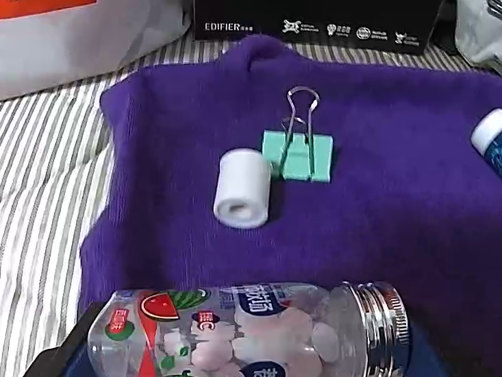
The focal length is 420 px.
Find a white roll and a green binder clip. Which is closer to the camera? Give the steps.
White roll: pixel (242, 192), depth ~ 21.3 cm
Green binder clip: pixel (299, 157), depth ~ 24.8 cm
Comparison: 21.3 < 24.8
Answer: white roll
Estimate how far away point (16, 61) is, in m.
0.250
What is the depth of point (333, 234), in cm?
23.2
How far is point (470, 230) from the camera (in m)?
0.239
